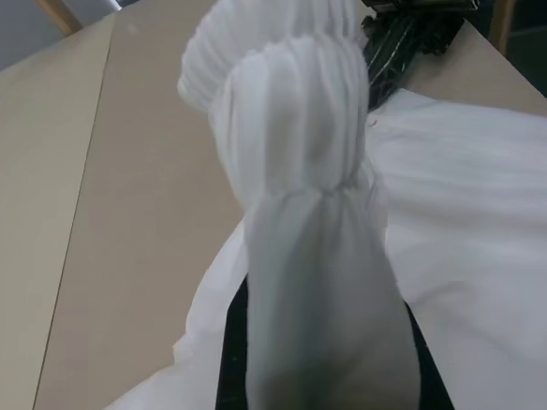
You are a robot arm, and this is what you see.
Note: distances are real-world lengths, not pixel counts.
Q: What is the direct line distance between the spot at pixel (170, 399) and the spot at pixel (115, 151)?
A: approx. 267 mm
Q: Work out how far the spot at pixel (360, 337) is from the camera's viewpoint.
A: approx. 78 mm
Q: How far off is the spot at pixel (94, 56) from the spot at pixel (448, 327)?
A: approx. 569 mm
Q: Which object has the greater depth, the spot at pixel (115, 151) or the spot at pixel (181, 353)?
A: the spot at pixel (115, 151)
Q: How far is the spot at pixel (448, 327) from where the picture was taken?
A: approx. 183 mm
